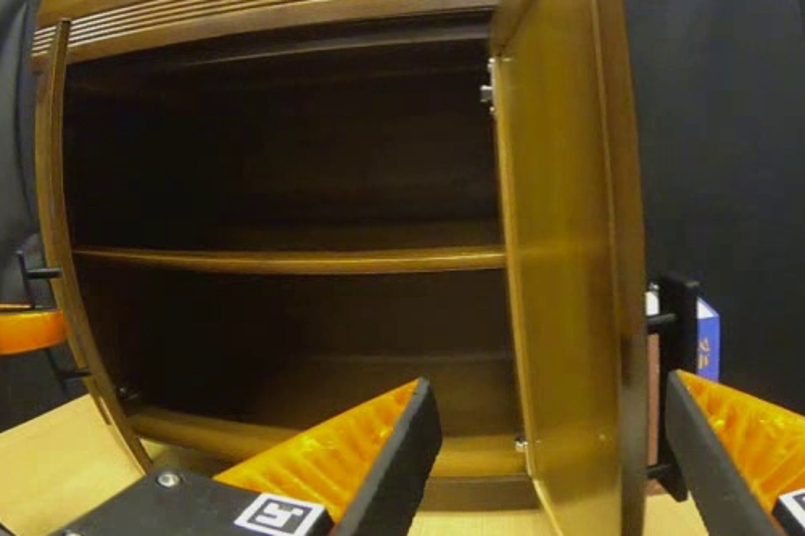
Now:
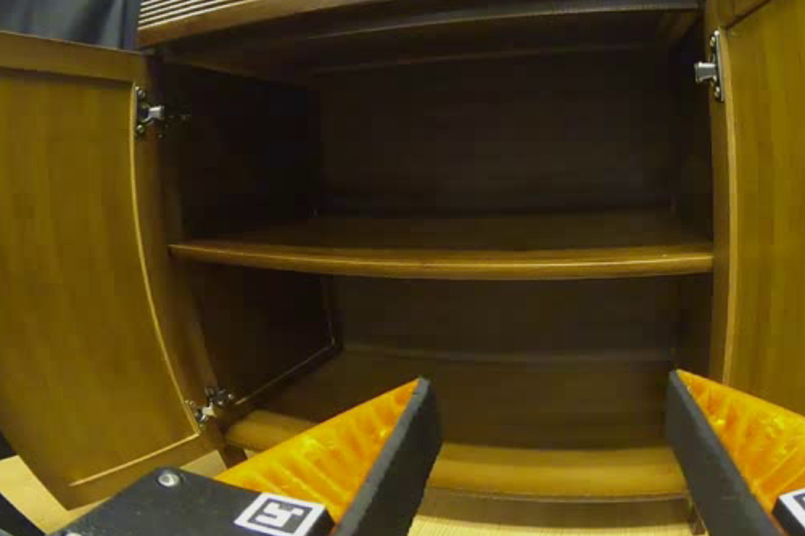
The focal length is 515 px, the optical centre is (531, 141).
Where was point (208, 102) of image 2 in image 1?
[99, 121]
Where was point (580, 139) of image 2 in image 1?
[424, 151]
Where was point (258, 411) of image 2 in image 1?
[151, 406]
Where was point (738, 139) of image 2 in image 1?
[513, 149]
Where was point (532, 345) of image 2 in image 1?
[395, 344]
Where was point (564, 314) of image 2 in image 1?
[421, 314]
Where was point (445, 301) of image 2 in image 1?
[313, 305]
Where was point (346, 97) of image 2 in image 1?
[219, 115]
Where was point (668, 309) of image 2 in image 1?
hidden
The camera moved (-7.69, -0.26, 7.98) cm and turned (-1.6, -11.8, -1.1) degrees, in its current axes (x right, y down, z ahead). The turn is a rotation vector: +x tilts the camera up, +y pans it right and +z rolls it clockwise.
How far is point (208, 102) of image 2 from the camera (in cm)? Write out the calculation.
Same point in image 1: (99, 121)
Lens distortion: too large to triangulate
Depth ≈ 55.2 cm
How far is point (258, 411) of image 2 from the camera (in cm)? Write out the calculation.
Same point in image 1: (151, 406)
Lens distortion: too large to triangulate
Depth ≈ 57.6 cm
